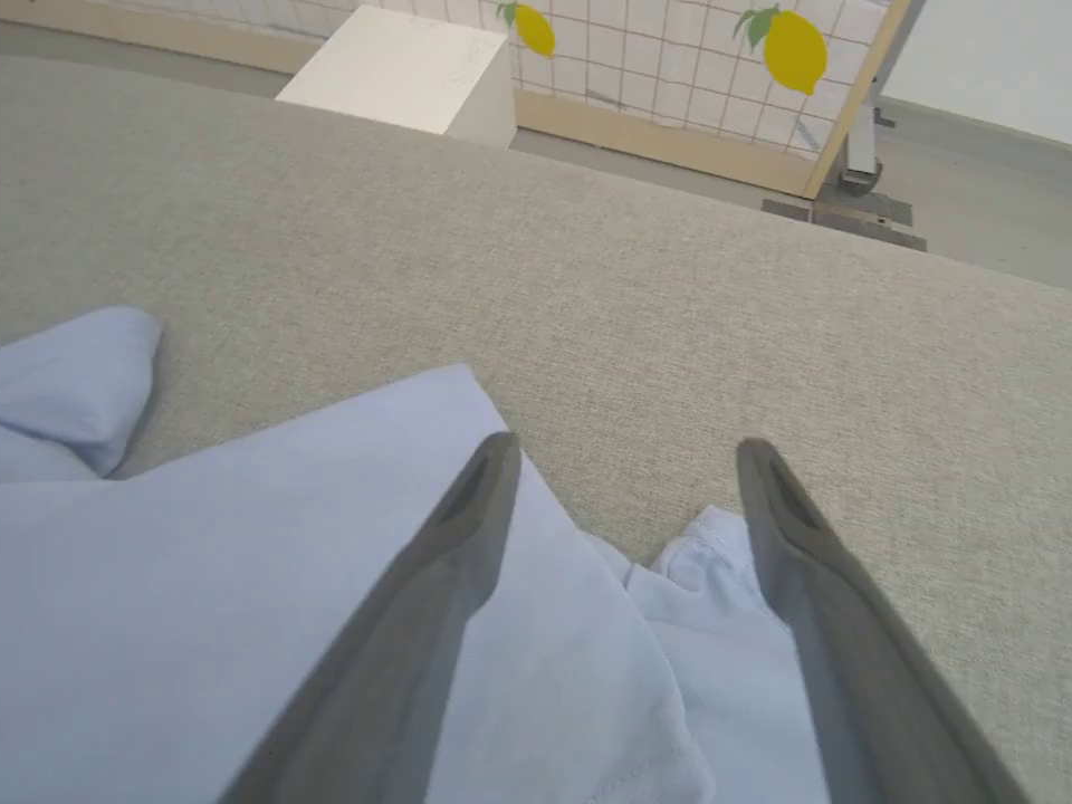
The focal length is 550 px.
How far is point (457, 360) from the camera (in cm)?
23.8
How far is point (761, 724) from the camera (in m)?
0.183
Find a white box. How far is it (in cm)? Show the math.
Position in the image: (408, 70)
Edges: (318, 51), (512, 93)
Apparent span = √((512 - 318)² + (93 - 51)²) = 198 px
Actual span ≈ 23.3 cm
Depth = focal length · actual span / apparent span = 550 · 23.3 / 198 = 64.7 cm
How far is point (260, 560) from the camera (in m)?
0.190
